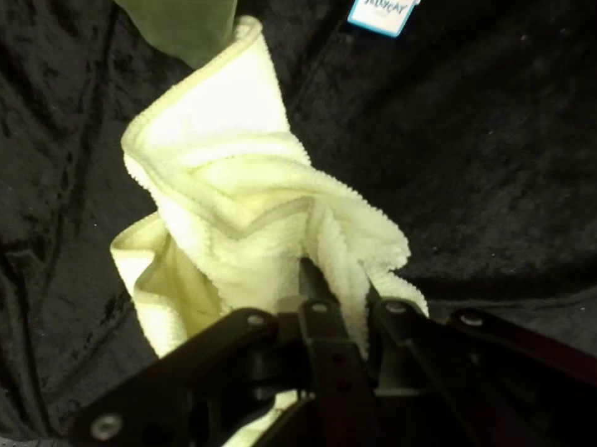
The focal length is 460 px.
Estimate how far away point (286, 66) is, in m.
0.28
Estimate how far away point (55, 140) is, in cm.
29.9
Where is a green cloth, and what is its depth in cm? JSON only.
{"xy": [185, 27], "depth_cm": 26.5}
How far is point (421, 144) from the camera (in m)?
0.28
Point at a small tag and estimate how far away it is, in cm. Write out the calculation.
Location: (384, 20)
Edges: (347, 18), (407, 18)
Span in pixels = 407 - 347 = 60 px
Actual span ≈ 3.4 cm
Depth = focal length * actual span / span in pixels = 460 * 3.4 / 60 = 26.1 cm
